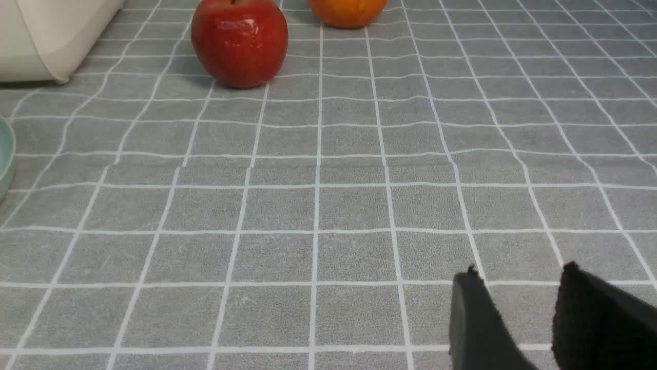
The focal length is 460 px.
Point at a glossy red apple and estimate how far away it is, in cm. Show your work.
Location: (239, 41)
Edge pixels: (192, 44), (288, 44)
Apparent span = 288 - 192 = 96 px
Real span: about 8.2 cm
Depth = focal length * real span / apparent span = 460 * 8.2 / 96 = 39.3 cm
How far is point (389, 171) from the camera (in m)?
0.343
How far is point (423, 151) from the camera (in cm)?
36.4
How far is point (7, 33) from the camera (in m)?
0.365
